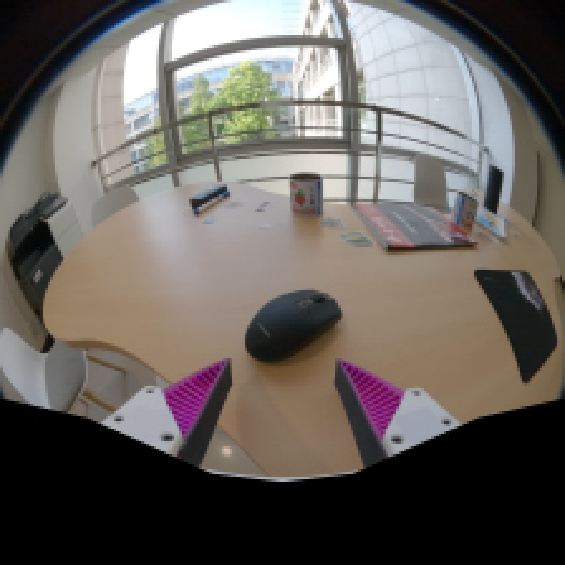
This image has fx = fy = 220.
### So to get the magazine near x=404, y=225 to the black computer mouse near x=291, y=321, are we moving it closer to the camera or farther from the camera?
Closer.

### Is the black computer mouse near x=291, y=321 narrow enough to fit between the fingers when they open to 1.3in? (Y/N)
N.

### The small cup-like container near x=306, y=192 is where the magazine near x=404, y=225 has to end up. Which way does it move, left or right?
Left.

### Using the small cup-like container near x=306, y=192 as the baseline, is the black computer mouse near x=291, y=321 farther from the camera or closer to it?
Closer.

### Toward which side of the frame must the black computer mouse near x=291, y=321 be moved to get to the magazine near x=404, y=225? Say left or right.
Right.

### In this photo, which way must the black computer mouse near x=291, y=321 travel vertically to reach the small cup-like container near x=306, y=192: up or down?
Up.

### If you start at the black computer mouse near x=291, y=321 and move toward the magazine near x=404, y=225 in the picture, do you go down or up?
Up.

